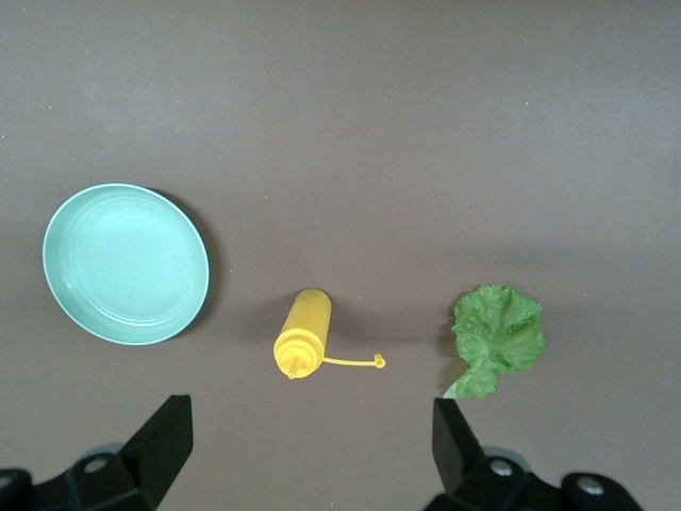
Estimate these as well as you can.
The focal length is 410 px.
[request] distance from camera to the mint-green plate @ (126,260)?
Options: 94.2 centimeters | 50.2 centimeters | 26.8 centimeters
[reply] 50.2 centimeters
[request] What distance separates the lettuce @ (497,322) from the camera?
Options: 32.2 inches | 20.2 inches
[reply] 20.2 inches
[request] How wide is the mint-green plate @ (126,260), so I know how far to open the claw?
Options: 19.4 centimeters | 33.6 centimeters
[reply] 19.4 centimeters
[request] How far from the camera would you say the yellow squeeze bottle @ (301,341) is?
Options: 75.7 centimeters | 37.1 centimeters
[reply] 37.1 centimeters
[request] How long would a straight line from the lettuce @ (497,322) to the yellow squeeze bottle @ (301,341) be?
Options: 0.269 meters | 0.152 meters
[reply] 0.269 meters
